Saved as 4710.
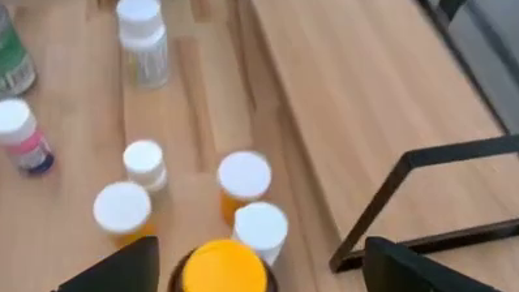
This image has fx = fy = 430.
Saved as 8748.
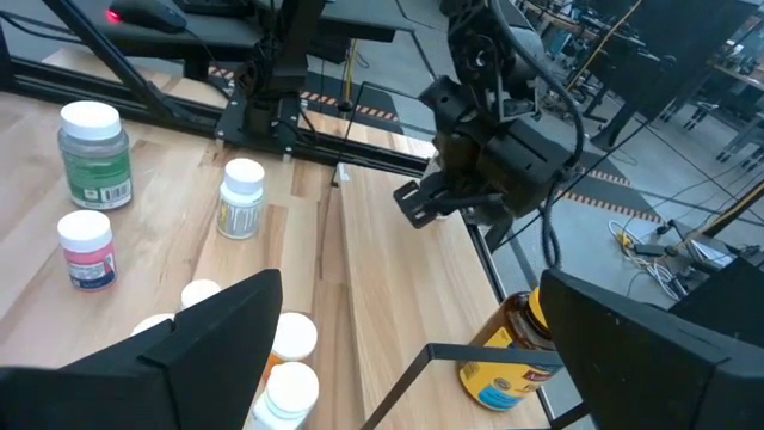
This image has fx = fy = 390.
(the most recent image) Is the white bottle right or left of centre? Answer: left
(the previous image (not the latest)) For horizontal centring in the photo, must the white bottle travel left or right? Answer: right
